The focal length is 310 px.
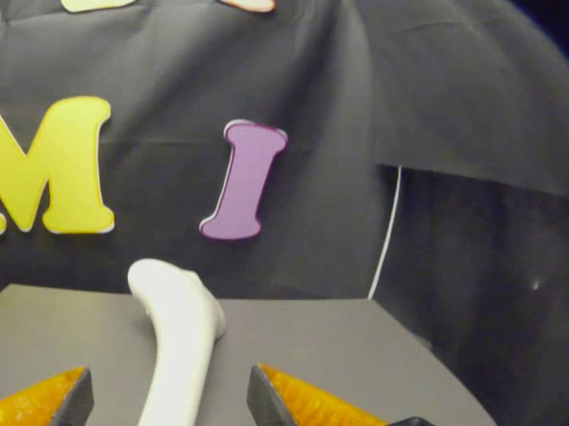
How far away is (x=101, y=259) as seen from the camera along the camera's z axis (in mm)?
585

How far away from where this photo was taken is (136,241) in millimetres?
613

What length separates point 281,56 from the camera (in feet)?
2.094

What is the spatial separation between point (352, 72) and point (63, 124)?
0.670 meters

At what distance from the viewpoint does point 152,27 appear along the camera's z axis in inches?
20.41

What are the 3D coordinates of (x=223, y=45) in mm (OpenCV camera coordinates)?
(-93, -429, 583)

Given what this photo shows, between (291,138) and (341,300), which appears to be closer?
(341,300)

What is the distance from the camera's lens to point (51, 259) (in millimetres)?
533

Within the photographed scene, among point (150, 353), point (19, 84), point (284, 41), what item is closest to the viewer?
point (150, 353)

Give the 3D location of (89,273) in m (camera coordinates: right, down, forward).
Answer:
(-0.428, 0.153, 0.579)

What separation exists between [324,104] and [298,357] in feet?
2.074

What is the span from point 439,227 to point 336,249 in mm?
282

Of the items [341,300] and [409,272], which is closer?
[341,300]

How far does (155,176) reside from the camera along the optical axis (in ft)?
1.961

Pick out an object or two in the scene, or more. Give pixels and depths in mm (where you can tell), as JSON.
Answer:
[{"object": "grey table", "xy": [342, 352], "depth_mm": 294}, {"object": "garment steamer", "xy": [169, 381]}]

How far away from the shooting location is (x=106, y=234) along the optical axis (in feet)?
1.899

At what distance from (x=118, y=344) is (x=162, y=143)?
478mm

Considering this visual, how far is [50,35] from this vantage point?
42.9 centimetres
